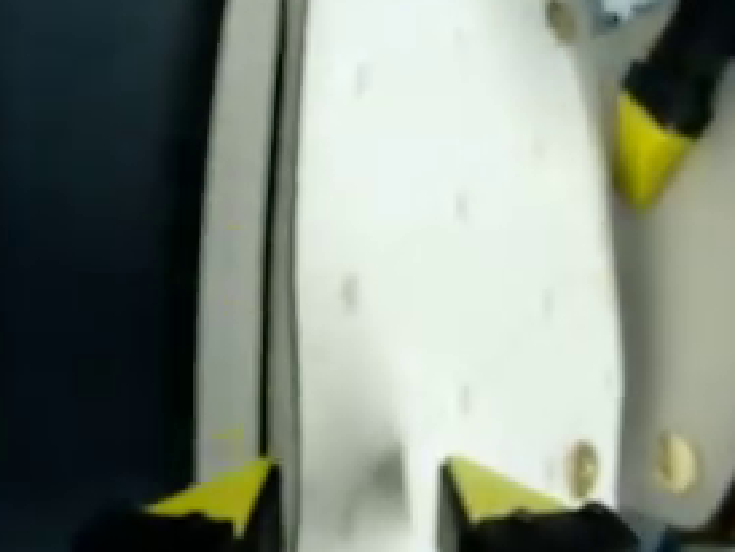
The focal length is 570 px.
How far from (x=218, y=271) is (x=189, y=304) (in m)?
0.023

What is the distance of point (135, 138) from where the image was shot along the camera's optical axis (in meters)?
0.140

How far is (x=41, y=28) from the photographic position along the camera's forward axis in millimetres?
120

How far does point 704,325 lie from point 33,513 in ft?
0.659

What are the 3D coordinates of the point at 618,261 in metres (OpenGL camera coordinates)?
(0.095, 0.005, -0.202)

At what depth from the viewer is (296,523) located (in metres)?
0.104

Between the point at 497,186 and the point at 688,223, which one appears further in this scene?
the point at 688,223

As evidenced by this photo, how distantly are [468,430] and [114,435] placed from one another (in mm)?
89

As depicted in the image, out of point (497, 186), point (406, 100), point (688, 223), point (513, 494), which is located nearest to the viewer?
point (513, 494)

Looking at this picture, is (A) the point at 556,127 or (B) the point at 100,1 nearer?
(B) the point at 100,1

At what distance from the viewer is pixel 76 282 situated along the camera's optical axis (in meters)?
0.127

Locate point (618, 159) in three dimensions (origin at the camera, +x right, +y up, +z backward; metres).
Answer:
(0.093, 0.042, -0.194)

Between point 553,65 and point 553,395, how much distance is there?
10.7 cm

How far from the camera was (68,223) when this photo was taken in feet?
0.414

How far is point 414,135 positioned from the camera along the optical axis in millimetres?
131

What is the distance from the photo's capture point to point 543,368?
0.524 ft

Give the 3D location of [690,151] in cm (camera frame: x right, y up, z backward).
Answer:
(11.1, 4.2, -17.1)

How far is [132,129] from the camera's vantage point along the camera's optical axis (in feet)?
0.457

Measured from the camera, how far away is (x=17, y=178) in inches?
4.59

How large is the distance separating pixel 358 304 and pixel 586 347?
0.095m

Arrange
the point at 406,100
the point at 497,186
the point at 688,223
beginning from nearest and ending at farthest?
1. the point at 406,100
2. the point at 497,186
3. the point at 688,223

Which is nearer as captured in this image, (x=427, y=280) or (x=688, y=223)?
(x=427, y=280)

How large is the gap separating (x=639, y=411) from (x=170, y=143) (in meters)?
0.178
